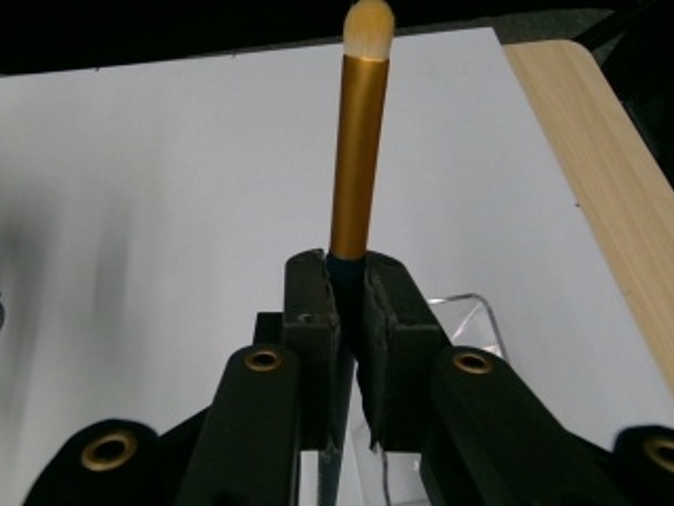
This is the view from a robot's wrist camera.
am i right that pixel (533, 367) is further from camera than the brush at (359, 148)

yep

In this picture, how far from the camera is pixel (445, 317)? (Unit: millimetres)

221

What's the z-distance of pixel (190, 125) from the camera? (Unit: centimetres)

37.7

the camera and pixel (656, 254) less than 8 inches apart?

nope

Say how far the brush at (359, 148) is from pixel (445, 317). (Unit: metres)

0.158

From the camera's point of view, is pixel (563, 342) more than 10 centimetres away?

yep

